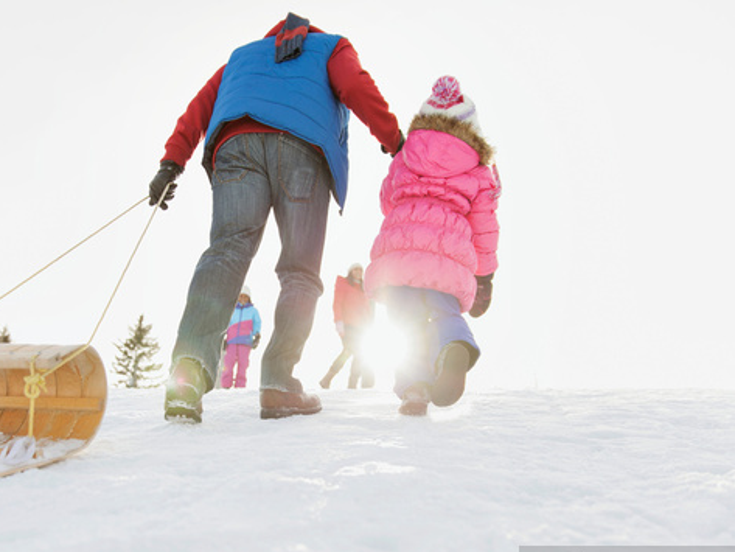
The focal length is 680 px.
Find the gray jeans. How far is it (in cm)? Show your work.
Location: (236, 246)
Edge pixels: (212, 386), (280, 134)
Apparent size = sqrt((280 - 212)^2 + (386 - 134)^2) = 261 px
Real size ≈ 99.9 cm
Depth = focal length * real size / apparent size = 680 * 99.9 / 261 = 260.3 cm
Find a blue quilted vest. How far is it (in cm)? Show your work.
Location: (286, 101)
Edge pixels: (229, 64), (348, 140)
Apparent size = sqrt((348 - 229)^2 + (140 - 64)^2) = 141 px
Real size ≈ 54.0 cm
Depth = focal length * real size / apparent size = 680 * 54.0 / 141 = 260.4 cm
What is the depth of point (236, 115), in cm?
255.0
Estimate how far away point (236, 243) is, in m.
2.598
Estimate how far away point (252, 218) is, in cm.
260.0
